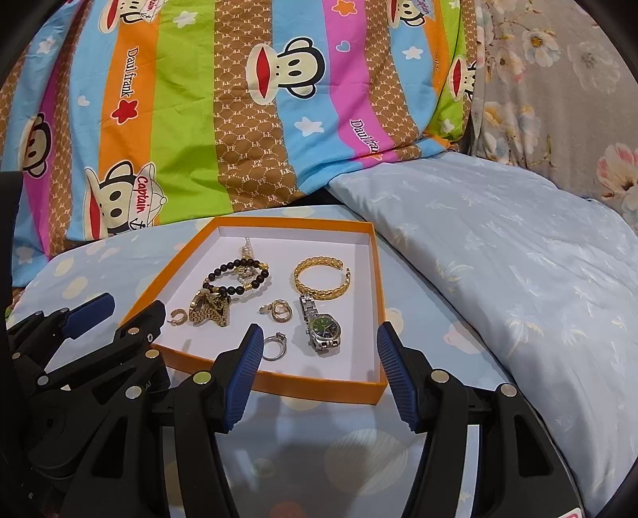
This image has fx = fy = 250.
<question>What distance is pixel <510, 213> from the camera at? In millimetres, please. Digits only.</question>
<answer>343</answer>
<question>what depth is pixel <312, 385> at
In millimetres, please. Digits only.</question>
<answer>138</answer>
<question>How far from the camera would you say pixel <348, 108> is? In millimetres, please. Digits only.</question>
<answer>529</answer>
<question>Assess if pixel <313, 327> is at a larger distance from the camera than pixel <269, 157>. Answer yes or no.</question>
<answer>No</answer>
<question>For pixel <187, 227> and pixel <362, 440>, whose distance to the camera is larger?</question>
<answer>pixel <187, 227></answer>
<question>How distant is pixel <269, 157> from pixel <348, 108>? In millimetres, please. Digits only.</question>
<answer>249</answer>
<question>If you stretched a string from pixel <362, 440> straight to pixel <312, 385>, how long would it be? In millimetres, please. Digits only.</question>
<answer>49</answer>
